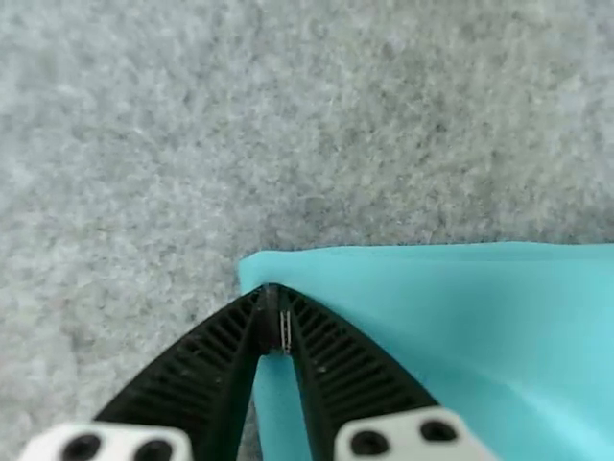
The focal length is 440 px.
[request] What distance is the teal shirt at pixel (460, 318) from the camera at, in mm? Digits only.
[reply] 140
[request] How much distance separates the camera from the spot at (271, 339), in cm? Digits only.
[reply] 12
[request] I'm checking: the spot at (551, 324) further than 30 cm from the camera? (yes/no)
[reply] No.
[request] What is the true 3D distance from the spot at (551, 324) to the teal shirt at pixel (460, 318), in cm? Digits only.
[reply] 3
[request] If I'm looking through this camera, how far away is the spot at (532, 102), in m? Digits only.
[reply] 0.15
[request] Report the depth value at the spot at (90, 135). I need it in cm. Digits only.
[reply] 13
